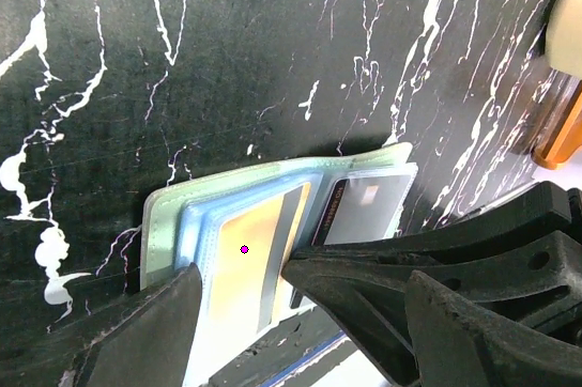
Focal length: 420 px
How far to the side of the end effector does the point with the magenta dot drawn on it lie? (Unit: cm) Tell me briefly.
From here, 2.2cm to the left.
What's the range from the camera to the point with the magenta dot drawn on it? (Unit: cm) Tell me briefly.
Maybe 16.6cm.
